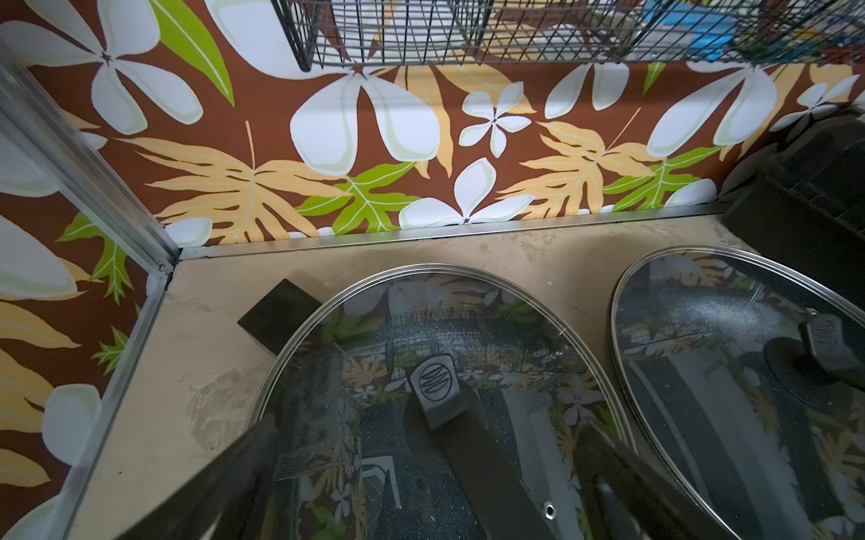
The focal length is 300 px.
> Please report the distance between the fingertips and the lid at x=782, y=370. In cm, please.
Close to 35 centimetres.
